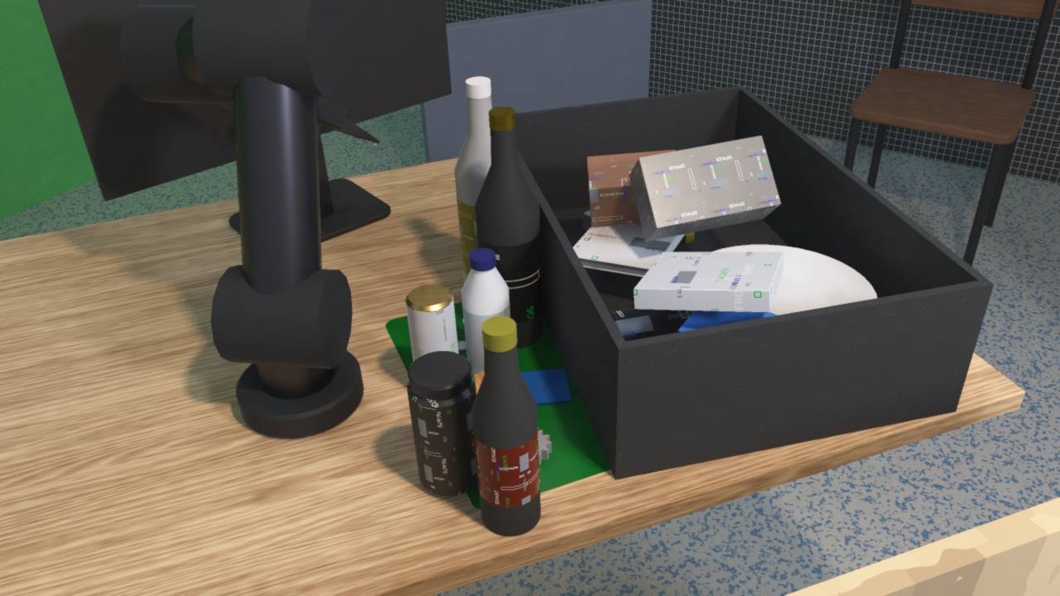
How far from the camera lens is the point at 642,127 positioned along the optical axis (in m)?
1.390

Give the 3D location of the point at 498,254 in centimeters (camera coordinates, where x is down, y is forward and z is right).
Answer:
(-5.1, 105.8, -3.7)

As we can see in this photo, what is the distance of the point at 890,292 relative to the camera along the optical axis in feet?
3.539

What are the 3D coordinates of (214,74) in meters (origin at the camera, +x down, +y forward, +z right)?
(-0.224, 0.904, -0.317)

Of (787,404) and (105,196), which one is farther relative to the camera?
(105,196)

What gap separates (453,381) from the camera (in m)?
0.853

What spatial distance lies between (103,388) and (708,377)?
72.7 cm

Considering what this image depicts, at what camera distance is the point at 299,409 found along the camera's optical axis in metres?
0.996

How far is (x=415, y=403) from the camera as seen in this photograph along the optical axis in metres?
0.862

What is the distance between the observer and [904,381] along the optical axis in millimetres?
961

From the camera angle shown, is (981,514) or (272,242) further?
(981,514)

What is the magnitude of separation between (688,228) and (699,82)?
269.8 centimetres

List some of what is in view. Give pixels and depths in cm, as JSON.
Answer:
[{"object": "box", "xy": [704, 188], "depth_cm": 112.1}, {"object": "bottle", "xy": [506, 436], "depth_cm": 80.6}]

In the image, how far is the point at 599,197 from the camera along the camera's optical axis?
1207mm

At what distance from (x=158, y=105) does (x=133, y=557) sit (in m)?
0.626

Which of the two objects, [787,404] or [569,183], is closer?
[787,404]

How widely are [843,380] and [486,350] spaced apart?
40.0 cm

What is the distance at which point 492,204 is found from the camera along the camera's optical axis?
3.384 feet
